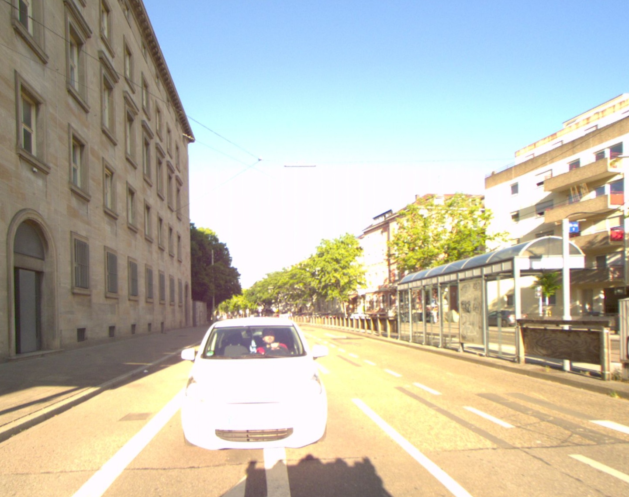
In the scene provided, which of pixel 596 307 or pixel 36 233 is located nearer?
pixel 36 233

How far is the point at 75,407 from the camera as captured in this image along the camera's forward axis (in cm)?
634

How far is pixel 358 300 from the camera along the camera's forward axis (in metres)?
74.3

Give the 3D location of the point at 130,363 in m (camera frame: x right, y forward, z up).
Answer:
(-6.15, 12.01, -3.73)

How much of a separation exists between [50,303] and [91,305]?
313 cm

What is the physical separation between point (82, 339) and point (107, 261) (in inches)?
173

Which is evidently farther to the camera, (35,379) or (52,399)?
(35,379)

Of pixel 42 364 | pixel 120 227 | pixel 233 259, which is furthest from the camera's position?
pixel 233 259

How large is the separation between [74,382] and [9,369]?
3.07m

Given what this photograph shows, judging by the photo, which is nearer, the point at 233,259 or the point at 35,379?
the point at 35,379

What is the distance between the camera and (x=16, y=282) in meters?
11.3

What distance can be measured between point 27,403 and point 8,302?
5564 millimetres

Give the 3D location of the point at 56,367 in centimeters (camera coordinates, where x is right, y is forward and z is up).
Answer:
(-759, 1029, -341)

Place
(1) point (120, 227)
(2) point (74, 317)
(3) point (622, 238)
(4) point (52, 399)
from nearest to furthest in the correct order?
(4) point (52, 399) < (2) point (74, 317) < (1) point (120, 227) < (3) point (622, 238)

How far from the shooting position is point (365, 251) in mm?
73134

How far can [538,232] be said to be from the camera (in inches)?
1627

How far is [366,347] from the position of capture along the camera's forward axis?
1695cm

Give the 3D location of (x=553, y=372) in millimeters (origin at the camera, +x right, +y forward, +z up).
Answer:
(5285, 9495, -2866)

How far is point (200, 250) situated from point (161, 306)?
73.1ft

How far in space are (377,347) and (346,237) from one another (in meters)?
56.3

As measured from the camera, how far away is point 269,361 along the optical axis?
5221mm

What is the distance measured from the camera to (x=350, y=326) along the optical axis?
91.9 feet

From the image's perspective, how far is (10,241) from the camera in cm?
1075
